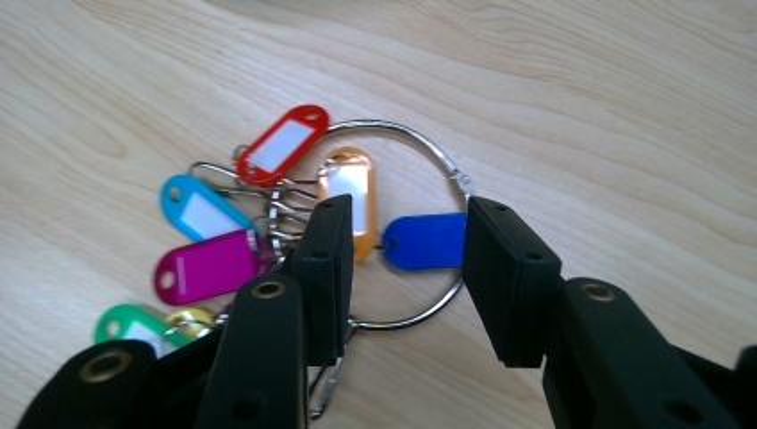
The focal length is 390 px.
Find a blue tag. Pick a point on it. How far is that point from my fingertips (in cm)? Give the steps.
Where the fingertips would meet: pixel (408, 237), depth: about 11.2 cm
Blue tag: pixel (422, 242), depth: about 15.5 cm
Ahead = object depth - fingertip depth = 15.5 - 11.2 = 4.3 cm
Right of the fingertips: about 0.9 cm
Down from the fingertips: about 0.5 cm
Straight-line distance = sqrt(ahead^2 + right^2 + down^2) = sqrt(4.3^2 + 0.9^2 + 0.5^2) = 4.4 cm
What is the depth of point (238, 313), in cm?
6.4
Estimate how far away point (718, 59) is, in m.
0.21
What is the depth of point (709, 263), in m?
0.17
